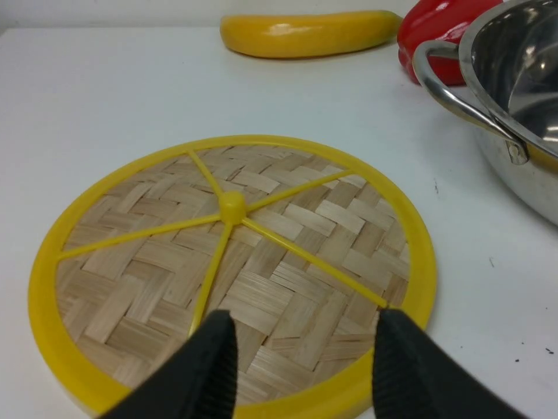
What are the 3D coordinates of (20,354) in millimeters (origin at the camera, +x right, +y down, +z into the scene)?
(-129, 73, 267)

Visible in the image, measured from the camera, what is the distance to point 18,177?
37.1cm

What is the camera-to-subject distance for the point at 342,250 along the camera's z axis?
28.0 cm

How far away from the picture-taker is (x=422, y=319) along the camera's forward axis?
0.849ft

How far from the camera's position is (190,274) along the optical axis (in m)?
0.266

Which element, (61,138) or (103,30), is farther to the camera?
(103,30)

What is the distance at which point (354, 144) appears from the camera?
0.392 metres

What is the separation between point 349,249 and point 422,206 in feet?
0.281

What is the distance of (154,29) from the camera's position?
1.782 ft

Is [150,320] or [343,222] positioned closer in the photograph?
[150,320]

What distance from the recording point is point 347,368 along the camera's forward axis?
0.237m

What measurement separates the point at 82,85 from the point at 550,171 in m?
0.376

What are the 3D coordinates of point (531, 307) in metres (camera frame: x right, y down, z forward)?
(0.137, 0.053, 0.280)

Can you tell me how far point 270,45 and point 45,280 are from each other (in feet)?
0.955

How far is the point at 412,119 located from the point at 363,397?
0.251m

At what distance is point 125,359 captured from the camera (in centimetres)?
24.1

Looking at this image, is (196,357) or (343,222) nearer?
(196,357)

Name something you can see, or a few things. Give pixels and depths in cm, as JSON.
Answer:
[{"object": "lid", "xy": [271, 250], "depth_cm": 27.4}]
